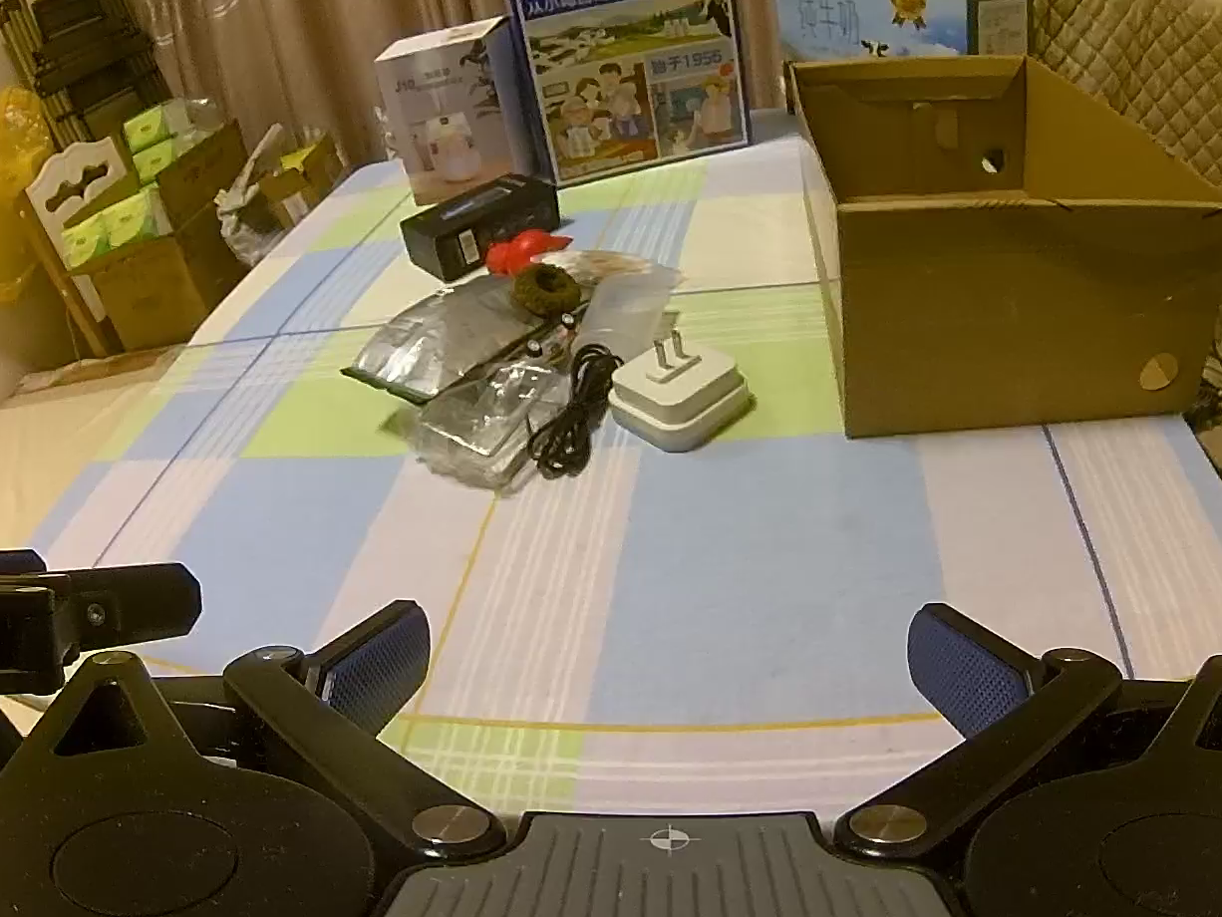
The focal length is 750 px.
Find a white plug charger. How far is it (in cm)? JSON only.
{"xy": [672, 395], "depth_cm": 40.2}
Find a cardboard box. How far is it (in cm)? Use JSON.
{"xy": [1016, 255], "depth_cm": 31.6}
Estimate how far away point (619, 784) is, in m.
0.259
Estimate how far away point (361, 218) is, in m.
0.808
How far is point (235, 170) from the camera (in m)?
1.386
